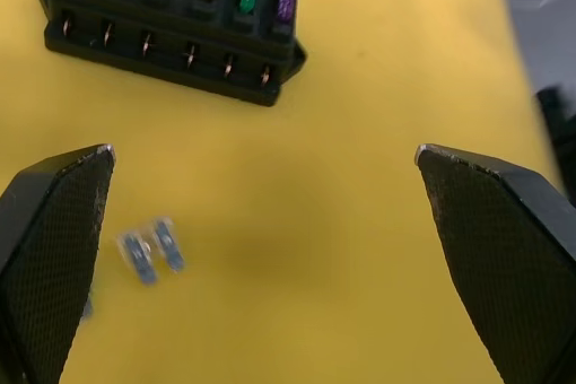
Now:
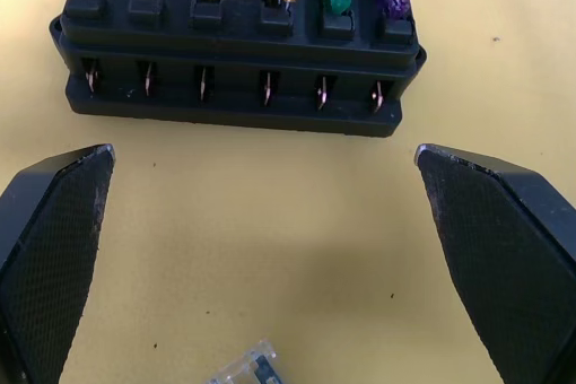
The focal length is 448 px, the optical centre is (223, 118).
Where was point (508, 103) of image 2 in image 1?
[358, 99]
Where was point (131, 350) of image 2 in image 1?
hidden
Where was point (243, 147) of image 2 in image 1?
[169, 95]
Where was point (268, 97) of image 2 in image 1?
[190, 62]
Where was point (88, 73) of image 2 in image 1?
[64, 22]
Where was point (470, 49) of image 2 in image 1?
[341, 59]
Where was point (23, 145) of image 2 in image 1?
[4, 65]
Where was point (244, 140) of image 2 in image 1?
[170, 91]
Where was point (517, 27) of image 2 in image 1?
[377, 51]
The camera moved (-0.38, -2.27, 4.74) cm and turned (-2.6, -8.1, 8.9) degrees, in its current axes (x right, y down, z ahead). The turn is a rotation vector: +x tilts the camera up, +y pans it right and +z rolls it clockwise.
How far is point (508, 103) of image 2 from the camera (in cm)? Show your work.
Match in image 1: (358, 99)
Lens distortion: small
Corrected for the turn = (358, 99) rotated by (2.6, 8.1, -8.9) degrees = (425, 50)
Parallax in x = 425 - 508 = -83 px
Pixels from centre = 425 - 223 = 202 px
Depth = (focal length * move right - pixels from centre * move ahead) / parallax = (448 * (-0.38) - 202 * 4.74) / (-83) = (-170.24 - 957.48) / (-83) = -1127.72 / (-83) = 13.6 cm
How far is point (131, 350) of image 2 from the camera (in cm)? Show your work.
Match in image 1: hidden, so can't triangulate
Depth by eye ~ 9.7 cm
